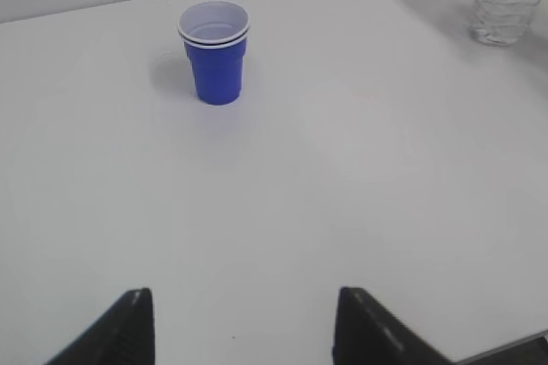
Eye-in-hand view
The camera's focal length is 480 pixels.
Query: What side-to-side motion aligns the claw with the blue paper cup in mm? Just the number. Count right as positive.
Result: -24
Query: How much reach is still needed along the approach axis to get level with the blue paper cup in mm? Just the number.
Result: 384
